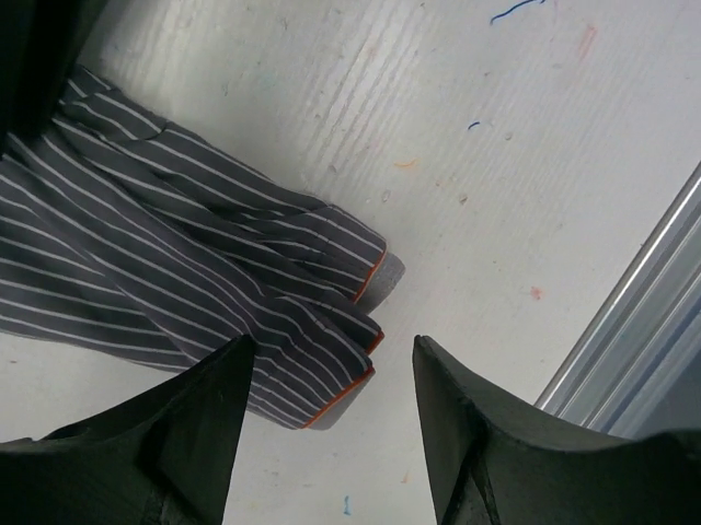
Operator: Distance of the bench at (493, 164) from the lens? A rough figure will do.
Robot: 19cm
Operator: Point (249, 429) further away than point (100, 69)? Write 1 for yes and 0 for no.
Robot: 1
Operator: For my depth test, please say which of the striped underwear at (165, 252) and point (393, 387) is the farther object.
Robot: point (393, 387)
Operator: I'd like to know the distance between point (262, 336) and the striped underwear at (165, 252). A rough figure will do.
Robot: 5cm
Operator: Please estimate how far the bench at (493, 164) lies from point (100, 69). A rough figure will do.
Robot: 15cm
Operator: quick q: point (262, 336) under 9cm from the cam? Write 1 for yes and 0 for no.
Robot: 0
